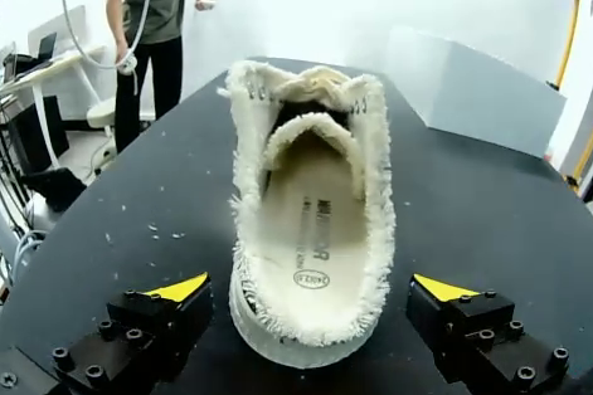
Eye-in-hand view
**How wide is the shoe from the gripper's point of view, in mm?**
Approximately 72 mm

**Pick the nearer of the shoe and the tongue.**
The shoe

